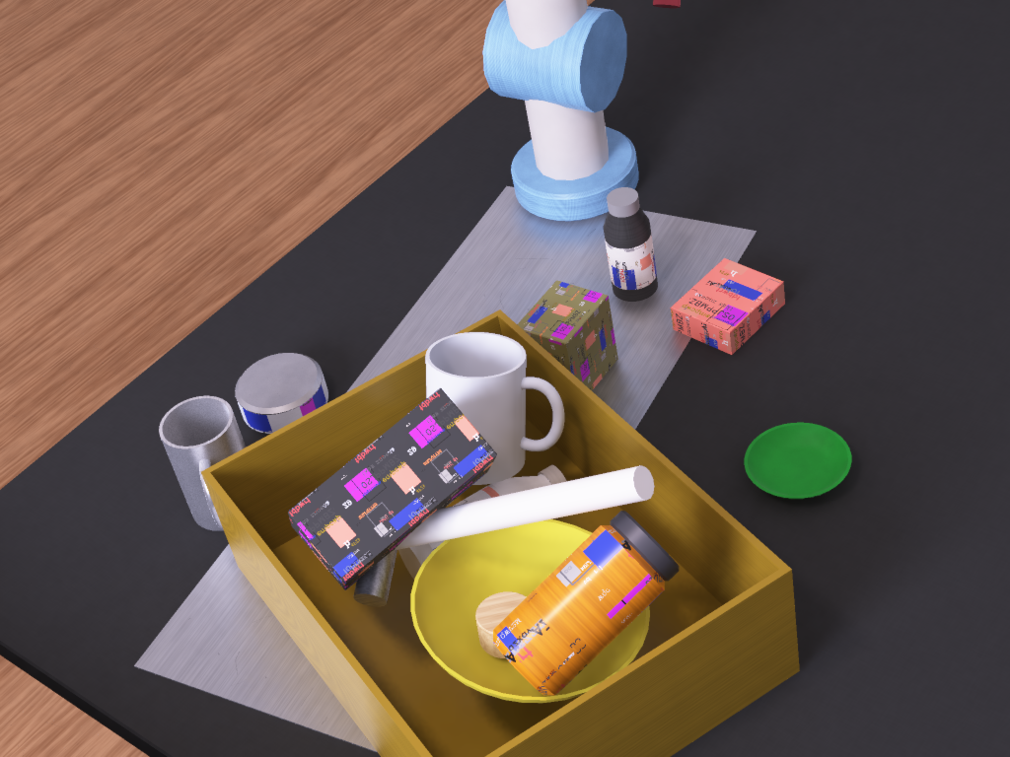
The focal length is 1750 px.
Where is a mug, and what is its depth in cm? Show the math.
Location: (192, 459)
Endpoints: (177, 476), (241, 449)
Size in pixels = sqrt((241 - 177)^2 + (476 - 449)^2) = 69 px
True size: about 6.0 cm
Distance = focal length * true size / size in pixels = 1750 * 6.0 / 69 = 152.2 cm
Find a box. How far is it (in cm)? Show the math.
Location: (728, 306)
Endpoints: (693, 338), (761, 273)
Size in pixels = sqrt((761 - 693)^2 + (338 - 273)^2) = 94 px
True size: about 9.2 cm
Distance = focal length * true size / size in pixels = 1750 * 9.2 / 94 = 171.3 cm
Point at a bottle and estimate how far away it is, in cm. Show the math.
Location: (629, 246)
Endpoints: (607, 247), (650, 241)
Size in pixels = sqrt((650 - 607)^2 + (247 - 241)^2) = 43 px
True size: about 4.2 cm
Distance = focal length * true size / size in pixels = 1750 * 4.2 / 43 = 170.9 cm
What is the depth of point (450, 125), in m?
2.00
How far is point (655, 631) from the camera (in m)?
1.41
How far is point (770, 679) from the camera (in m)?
1.34
